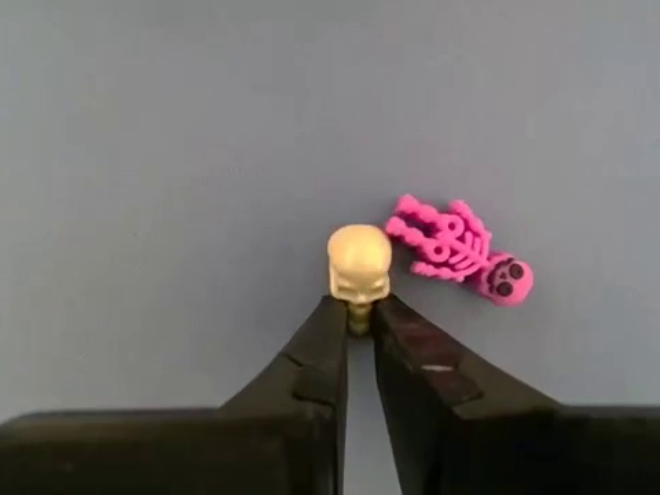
- Euclidean pixel (578, 257)–pixel (94, 279) (cm): 11.8
- camera depth of pixel (94, 279) (cm): 10.9
- camera depth of pixel (578, 257) (cm): 10.9
- pixel (622, 403) range from camera (cm): 11.1
